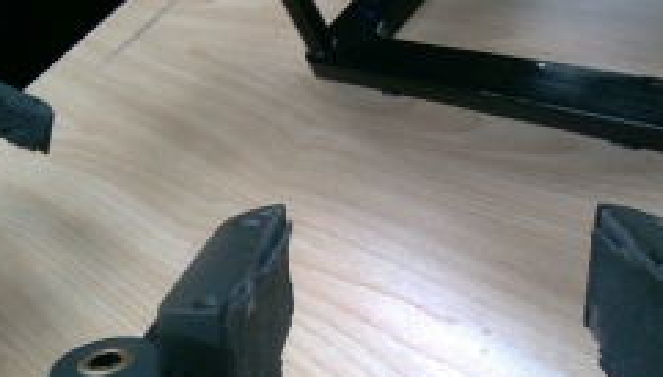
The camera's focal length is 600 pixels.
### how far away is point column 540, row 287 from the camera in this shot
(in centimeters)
approximately 21.4 centimeters

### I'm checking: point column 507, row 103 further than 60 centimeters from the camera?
nope

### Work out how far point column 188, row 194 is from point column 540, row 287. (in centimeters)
approximately 20.7 centimeters

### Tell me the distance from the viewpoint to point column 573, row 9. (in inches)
approximately 12.0 inches

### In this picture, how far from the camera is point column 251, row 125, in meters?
approximately 0.362 meters

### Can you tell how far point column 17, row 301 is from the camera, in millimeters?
approximately 350 millimeters

